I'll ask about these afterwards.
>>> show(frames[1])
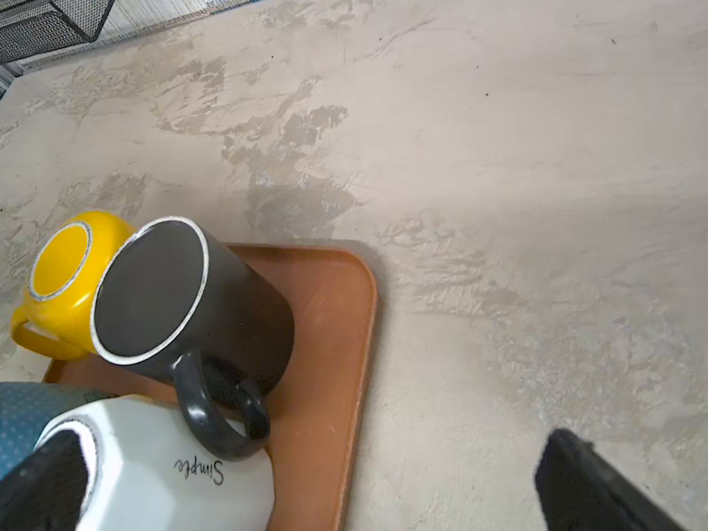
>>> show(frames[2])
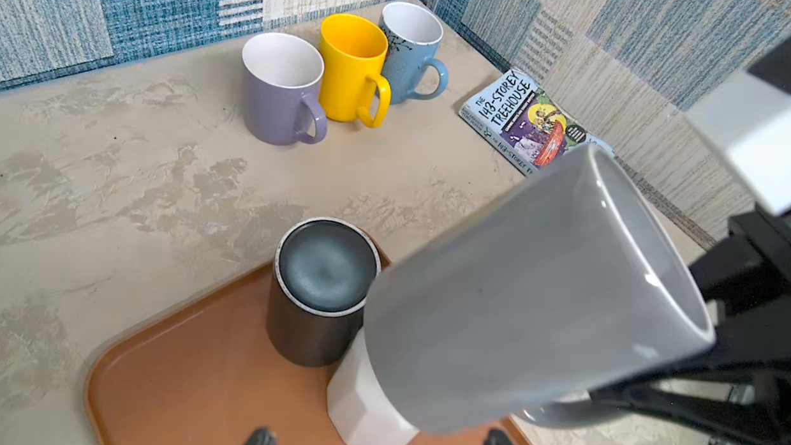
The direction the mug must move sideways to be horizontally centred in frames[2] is left.
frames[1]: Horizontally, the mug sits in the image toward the left.
